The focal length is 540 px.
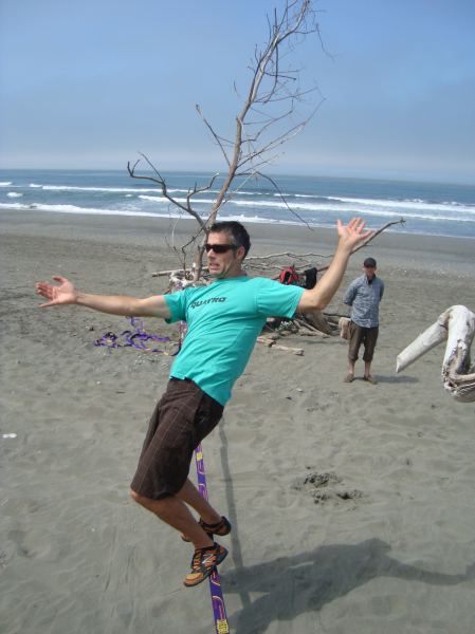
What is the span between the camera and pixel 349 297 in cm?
746

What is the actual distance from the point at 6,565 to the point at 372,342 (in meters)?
5.29

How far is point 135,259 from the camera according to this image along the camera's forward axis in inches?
616

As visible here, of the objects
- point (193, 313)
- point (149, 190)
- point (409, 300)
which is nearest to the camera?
point (193, 313)

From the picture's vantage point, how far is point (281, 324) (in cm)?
922

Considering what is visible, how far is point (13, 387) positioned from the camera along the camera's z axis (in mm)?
6102

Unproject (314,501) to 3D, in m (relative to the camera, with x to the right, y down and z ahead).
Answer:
(0.60, 1.45, 4.23)

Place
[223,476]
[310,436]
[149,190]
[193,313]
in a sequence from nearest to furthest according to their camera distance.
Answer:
[193,313] → [223,476] → [310,436] → [149,190]

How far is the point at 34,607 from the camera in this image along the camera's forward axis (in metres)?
3.09

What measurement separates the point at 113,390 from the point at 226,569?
3.22m

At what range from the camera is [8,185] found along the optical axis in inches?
2156

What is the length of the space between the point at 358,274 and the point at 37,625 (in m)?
13.0

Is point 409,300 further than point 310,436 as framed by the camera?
Yes

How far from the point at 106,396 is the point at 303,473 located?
2.52m

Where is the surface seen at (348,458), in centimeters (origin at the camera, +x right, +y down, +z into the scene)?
(103, 131, 500)

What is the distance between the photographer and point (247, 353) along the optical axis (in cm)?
292

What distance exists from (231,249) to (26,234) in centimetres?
1956

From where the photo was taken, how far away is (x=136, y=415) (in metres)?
5.66

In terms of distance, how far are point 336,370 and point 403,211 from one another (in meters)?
34.5

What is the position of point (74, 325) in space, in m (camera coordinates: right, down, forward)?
(-2.64, 0.15, 8.77)

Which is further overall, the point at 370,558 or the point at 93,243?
the point at 93,243

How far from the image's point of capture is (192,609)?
3.13m
